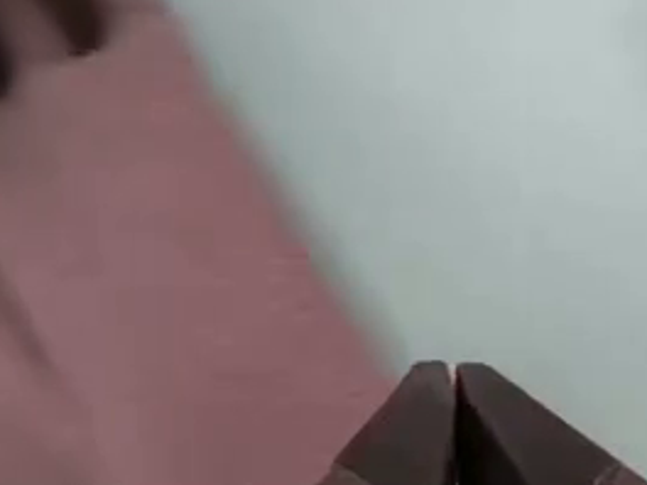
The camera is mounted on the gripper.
From the viewpoint of this photo, pixel (415, 72) is 22.9 cm away.
The vector from pixel (351, 3) to pixel (251, 451) has a length of 13.3 cm.
Pixel (508, 13) lies at roughly 23.0 cm from the camera.
The distance from the camera to pixel (439, 94) is 22.5 cm.
distance from pixel (415, 72) to pixel (79, 157) is roughly 9.9 cm
Measured from the camera, the farther of pixel (351, 3) and pixel (317, 363) is pixel (351, 3).
